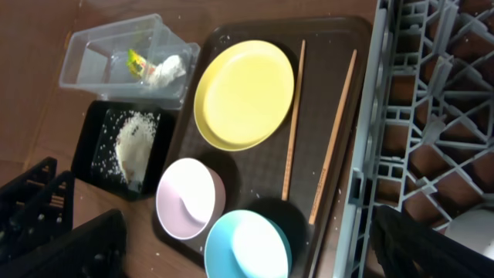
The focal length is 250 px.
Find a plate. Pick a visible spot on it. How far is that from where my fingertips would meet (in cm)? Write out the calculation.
Where the fingertips would meet: at (244, 229), depth ≈ 9.5 cm
Plate: at (243, 93), depth ≈ 41.7 cm
Forward = object depth - fingertip depth = 41.7 - 9.5 = 32.2 cm
Right of the fingertips ≈ -0.2 cm
Down from the fingertips ≈ -10.9 cm
Distance = sqrt(forward^2 + right^2 + down^2) = sqrt(32.2^2 + (-0.2)^2 + (-10.9)^2) = 34.0 cm
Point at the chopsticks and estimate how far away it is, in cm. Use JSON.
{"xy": [293, 124], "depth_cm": 35.7}
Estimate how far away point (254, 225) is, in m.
0.346
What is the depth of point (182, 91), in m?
0.487
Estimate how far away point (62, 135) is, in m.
0.726
